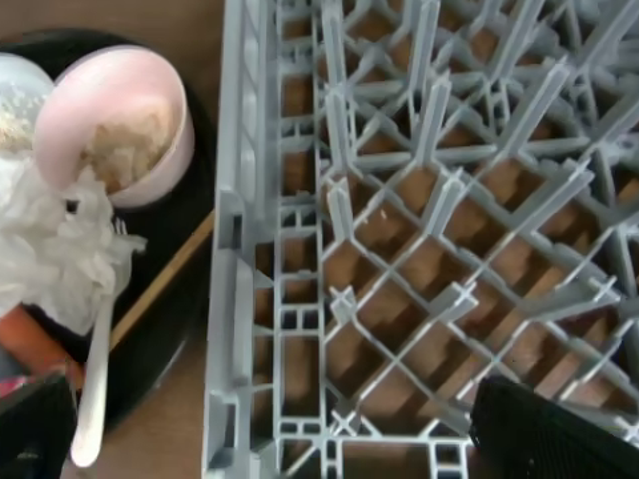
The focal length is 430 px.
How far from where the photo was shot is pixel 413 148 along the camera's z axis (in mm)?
299

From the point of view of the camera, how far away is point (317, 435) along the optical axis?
10.02 inches

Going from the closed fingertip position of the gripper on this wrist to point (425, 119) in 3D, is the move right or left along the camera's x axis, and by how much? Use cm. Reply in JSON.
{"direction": "right", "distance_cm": 6.9}

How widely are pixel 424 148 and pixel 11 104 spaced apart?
0.360 meters

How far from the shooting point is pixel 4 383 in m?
0.250

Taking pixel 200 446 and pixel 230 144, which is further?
pixel 200 446

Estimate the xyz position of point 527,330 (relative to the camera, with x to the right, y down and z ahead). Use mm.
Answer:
(126, 55, 276)

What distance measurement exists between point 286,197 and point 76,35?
0.256m

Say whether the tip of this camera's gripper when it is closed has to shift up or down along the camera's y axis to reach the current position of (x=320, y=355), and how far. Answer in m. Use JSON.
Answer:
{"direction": "down", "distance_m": 0.037}

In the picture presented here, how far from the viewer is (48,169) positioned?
297 millimetres

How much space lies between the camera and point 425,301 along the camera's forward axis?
0.268 metres

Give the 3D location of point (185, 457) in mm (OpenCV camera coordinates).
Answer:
(-88, 143, 275)

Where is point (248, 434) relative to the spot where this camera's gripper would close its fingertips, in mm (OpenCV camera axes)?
(-26, 63, 119)

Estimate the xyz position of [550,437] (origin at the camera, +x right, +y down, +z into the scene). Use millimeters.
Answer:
(38, 33, 75)

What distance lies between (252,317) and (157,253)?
0.118 m

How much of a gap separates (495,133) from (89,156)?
0.982 ft

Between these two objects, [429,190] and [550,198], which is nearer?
[550,198]

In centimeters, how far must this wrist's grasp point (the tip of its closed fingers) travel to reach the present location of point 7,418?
5.0

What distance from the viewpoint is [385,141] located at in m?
0.315

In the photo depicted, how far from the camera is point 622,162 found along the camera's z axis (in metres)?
0.287

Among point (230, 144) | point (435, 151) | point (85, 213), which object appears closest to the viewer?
point (230, 144)

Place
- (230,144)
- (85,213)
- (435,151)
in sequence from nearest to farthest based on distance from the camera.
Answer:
1. (230,144)
2. (85,213)
3. (435,151)

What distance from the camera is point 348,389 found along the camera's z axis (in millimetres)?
277

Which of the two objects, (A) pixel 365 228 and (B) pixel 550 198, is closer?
(B) pixel 550 198

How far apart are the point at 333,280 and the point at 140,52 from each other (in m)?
0.219

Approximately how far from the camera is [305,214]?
0.302 meters

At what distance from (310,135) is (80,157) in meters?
0.186
